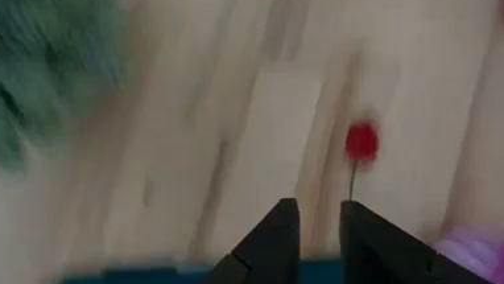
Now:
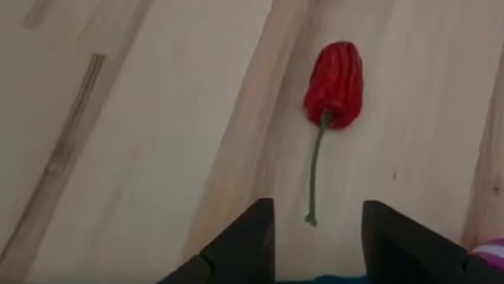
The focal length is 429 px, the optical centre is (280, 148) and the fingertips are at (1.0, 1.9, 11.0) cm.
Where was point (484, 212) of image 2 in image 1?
[460, 203]
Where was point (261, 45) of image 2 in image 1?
[315, 123]
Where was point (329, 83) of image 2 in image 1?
[355, 148]
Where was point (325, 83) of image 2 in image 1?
[353, 148]
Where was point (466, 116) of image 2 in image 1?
[447, 148]
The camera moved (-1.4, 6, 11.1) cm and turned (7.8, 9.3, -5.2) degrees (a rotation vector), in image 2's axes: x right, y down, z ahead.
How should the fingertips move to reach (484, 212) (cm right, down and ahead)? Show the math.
Same point in image 1: (460, 203)
Lens distortion: small
Corrected for the turn = (460, 203) rotated by (-7.8, -9.3, 5.2) degrees = (379, 272)
Parallax in x = 379 - 484 = -105 px
Pixels from centre = 379 - 280 = 99 px
Depth = (focal length * move right - pixels from centre * move ahead) / parallax = (429 * (-1.4) - 99 * 11.1) / (-105) = (-600.6 - 1098.9) / (-105) = -1699.5 / (-105) = 16.2 cm
Right of the camera = (x - centre x) * depth / focal length = (484 - 280) * 16.2 / 429 = 7.7 cm
Down from the camera = (y - centre y) * depth / focal length = (212 - 148) * 16.2 / 429 = 2.4 cm
Offset = (right, down, depth) - fingertips = (7.7, 2.4, 16.2) - (1.0, 1.9, 11.0) = (6.7, 0.5, 5.2) cm
Is that point where the fingertips would close? no
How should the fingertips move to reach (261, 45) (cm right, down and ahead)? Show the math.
Same point in image 1: (315, 123)
Lens distortion: small
Corrected for the turn = (315, 123) rotated by (-7.8, -9.3, 5.2) degrees = (245, 182)
Parallax in y = 182 - 45 = 137 px
Pixels from centre = 182 - 148 = 34 px
Depth = (focal length * move down - pixels from centre * move ahead) / parallax = (429 * 6 - 34 * 11.1) / 137 = (2574 - 377.4) / 137 = 2196.6 / 137 = 16.0 cm
Right of the camera = (x - centre x) * depth / focal length = (261 - 280) * 16.0 / 429 = -0.7 cm
Down from the camera = (y - centre y) * depth / focal length = (45 - 148) * 16.0 / 429 = -3.8 cm
Offset = (right, down, depth) - fingertips = (-0.7, -3.8, 16.0) - (1.0, 1.9, 11.0) = (-1.7, -5.7, 5.0) cm
Is that point where the fingertips would close? no
